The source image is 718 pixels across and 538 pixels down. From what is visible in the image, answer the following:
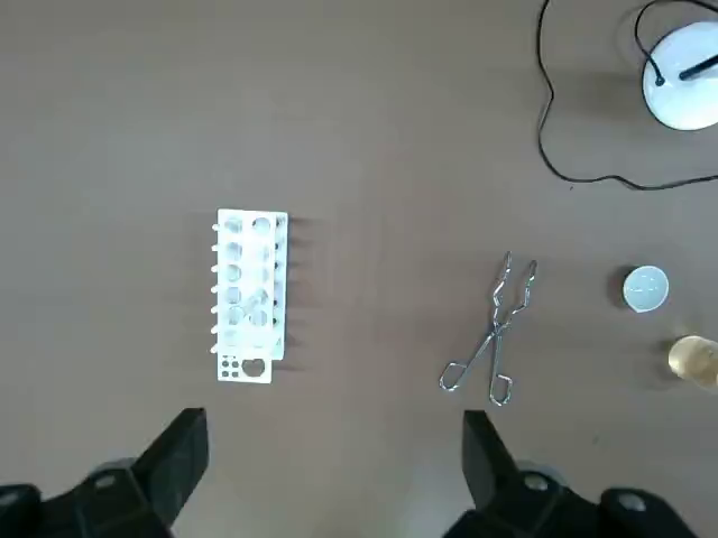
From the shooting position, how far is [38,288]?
64.7 centimetres

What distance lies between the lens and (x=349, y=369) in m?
0.664

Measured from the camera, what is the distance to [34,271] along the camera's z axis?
2.110 ft

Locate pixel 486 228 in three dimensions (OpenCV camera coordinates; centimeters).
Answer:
(18.2, -6.9, 63.4)

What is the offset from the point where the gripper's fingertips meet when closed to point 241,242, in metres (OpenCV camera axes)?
(-0.140, -0.091, 0.386)

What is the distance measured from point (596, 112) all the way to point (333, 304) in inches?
18.27

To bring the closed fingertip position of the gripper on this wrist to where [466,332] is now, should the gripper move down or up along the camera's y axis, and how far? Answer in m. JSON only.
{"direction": "down", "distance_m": 0.036}

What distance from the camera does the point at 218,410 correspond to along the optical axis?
67.4 cm

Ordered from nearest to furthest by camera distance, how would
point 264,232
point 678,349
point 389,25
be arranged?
point 264,232
point 389,25
point 678,349

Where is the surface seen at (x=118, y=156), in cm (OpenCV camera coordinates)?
(-34.7, -17.0, 61.9)

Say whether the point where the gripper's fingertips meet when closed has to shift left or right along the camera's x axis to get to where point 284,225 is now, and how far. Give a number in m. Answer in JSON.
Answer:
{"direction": "left", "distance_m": 0.101}

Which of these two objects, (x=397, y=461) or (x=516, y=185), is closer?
(x=516, y=185)

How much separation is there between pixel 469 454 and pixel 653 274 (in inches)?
24.70

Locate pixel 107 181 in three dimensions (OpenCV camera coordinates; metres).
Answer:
(-0.366, -0.136, 0.624)

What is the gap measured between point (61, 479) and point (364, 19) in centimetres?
83.9

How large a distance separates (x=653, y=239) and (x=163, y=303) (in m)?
0.733

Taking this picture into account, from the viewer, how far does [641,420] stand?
2.221ft

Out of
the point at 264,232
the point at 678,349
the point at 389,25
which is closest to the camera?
the point at 264,232

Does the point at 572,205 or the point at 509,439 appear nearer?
the point at 572,205

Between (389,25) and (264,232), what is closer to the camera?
(264,232)

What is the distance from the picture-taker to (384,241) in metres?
0.637

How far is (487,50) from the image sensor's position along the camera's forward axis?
598 mm

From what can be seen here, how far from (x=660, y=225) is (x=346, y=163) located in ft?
1.537

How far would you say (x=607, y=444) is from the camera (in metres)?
0.683

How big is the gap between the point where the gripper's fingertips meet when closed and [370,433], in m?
0.560

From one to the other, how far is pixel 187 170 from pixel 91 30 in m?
0.226

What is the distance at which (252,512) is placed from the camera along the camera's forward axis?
2.296 ft
